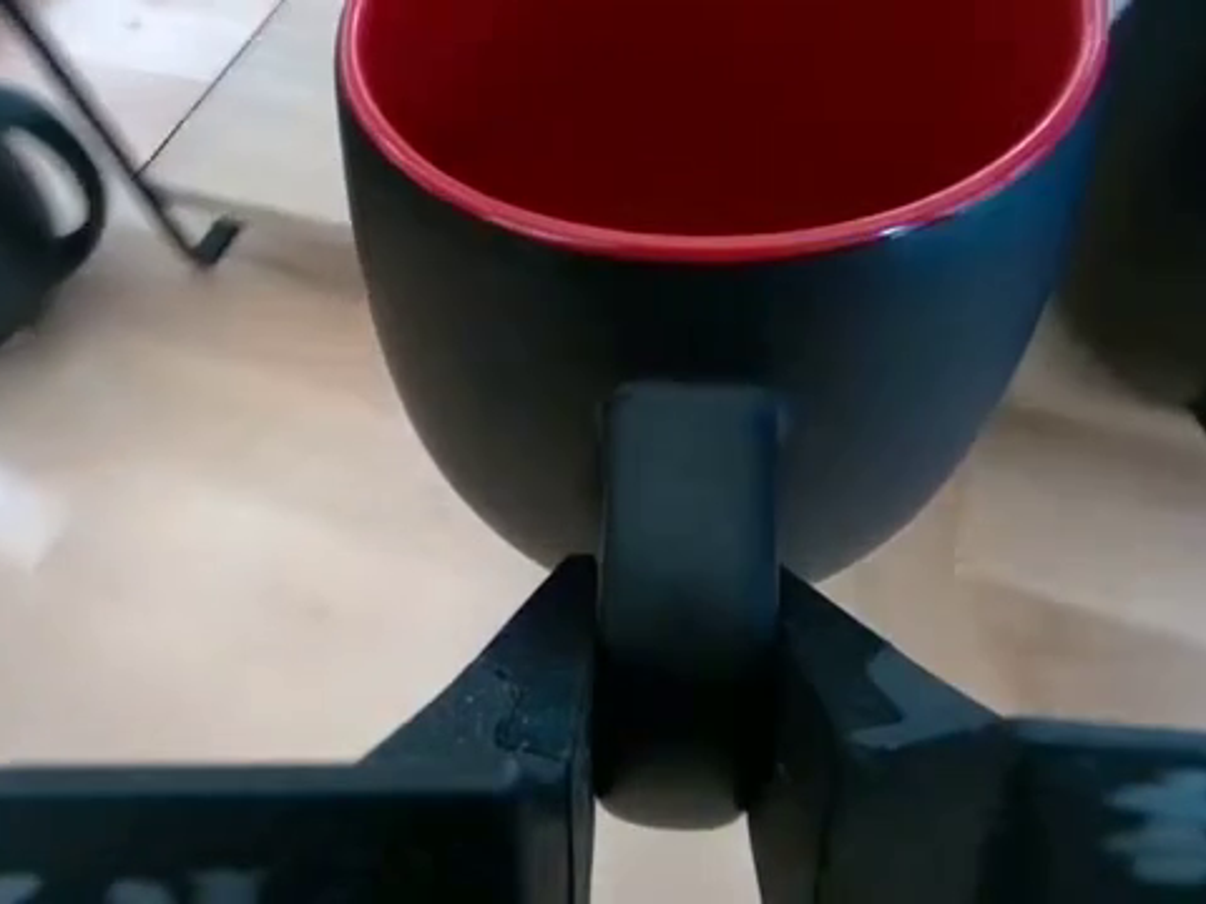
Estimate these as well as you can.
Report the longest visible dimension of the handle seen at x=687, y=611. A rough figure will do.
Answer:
5 cm
